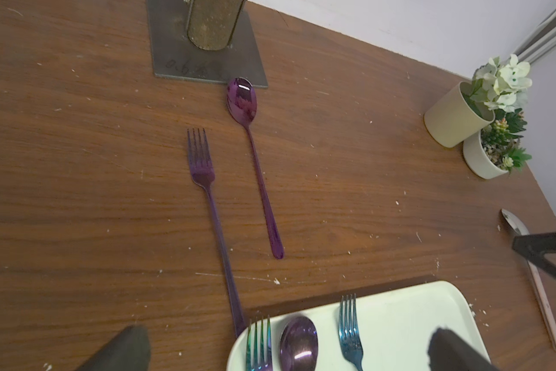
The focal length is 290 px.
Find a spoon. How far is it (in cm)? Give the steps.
Pixel: (298, 341)
Edges: (279, 358), (316, 361)
Apparent span = sqrt((316 - 279)^2 + (361 - 358)^2) = 37 px
Actual span: about 3.3 cm
Distance from the camera = focal length * actual span / apparent span = 290 * 3.3 / 37 = 25.9 cm
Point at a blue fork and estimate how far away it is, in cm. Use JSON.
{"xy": [258, 352], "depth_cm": 25.3}
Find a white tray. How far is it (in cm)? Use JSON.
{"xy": [402, 316], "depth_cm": 35.3}
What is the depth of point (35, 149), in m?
0.27
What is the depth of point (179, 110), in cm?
35.3
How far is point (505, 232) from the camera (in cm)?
54.3
